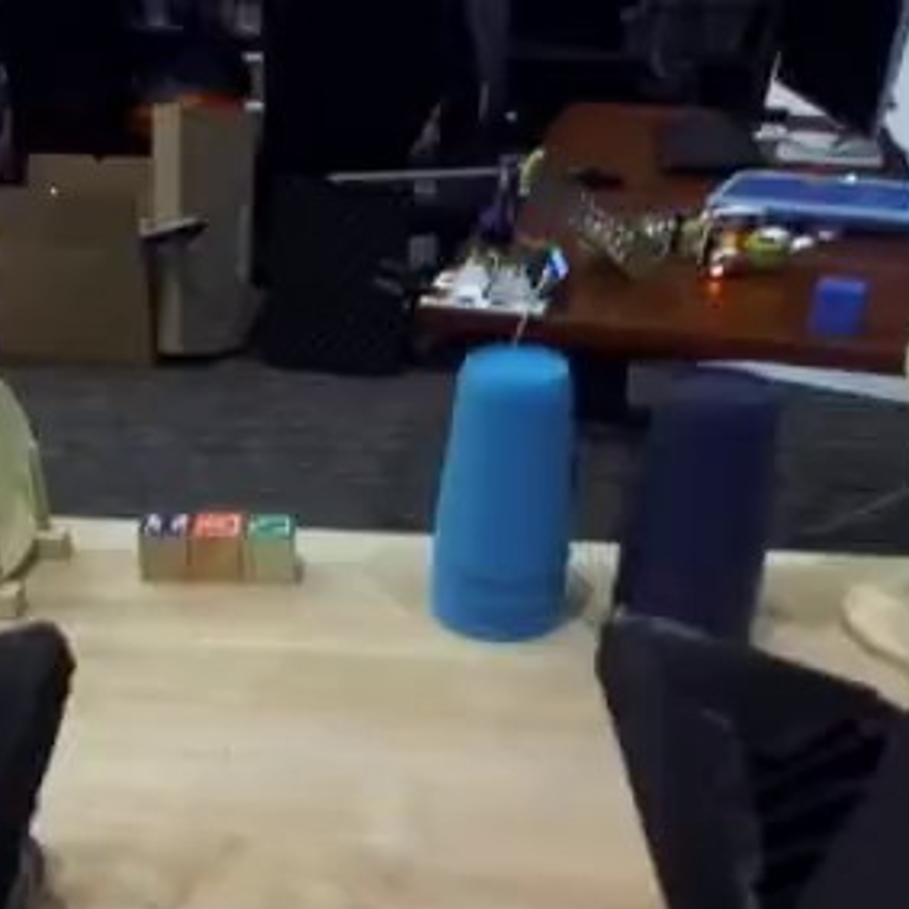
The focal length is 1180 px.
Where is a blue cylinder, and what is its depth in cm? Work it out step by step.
Location: (499, 518)
Edges: (493, 641), (516, 349)
Apparent size = √((516 - 493)² + (641 - 349)²) = 293 px
Physical size ≈ 15.2 cm
Distance from the camera = focal length · physical size / apparent size = 1180 · 15.2 / 293 = 61.2 cm
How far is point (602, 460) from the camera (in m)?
2.750
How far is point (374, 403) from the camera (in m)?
3.189
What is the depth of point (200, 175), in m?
3.221
